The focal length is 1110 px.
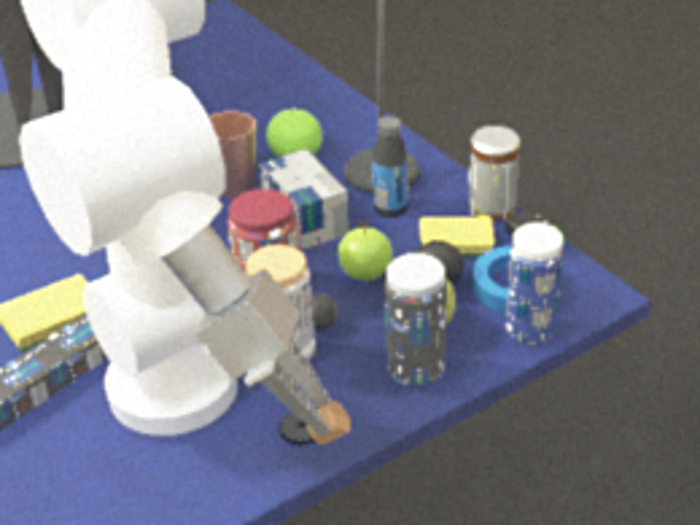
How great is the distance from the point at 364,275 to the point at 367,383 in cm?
17.5

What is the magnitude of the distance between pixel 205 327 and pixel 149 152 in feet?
0.50

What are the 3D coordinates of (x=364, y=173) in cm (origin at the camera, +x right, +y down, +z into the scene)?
(2.3, -12.9, 162.7)

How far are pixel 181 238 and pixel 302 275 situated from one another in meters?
0.38

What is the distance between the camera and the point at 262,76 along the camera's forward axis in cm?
190.2

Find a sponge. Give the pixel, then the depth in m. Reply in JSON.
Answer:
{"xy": [44, 313], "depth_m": 1.393}

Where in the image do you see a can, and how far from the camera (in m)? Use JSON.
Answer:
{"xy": [494, 173], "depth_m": 1.497}

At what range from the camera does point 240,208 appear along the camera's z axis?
1.37 m

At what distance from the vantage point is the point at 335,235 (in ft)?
5.02

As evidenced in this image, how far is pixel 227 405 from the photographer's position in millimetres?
1280

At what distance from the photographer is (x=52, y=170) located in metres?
0.88

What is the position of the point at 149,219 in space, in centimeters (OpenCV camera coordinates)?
(-15.3, -3.3, 89.1)

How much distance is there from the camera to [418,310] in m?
1.22

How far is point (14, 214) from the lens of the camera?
160.5cm

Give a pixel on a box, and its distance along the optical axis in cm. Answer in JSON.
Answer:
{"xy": [308, 197], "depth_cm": 148.6}

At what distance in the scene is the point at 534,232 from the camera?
1284 millimetres
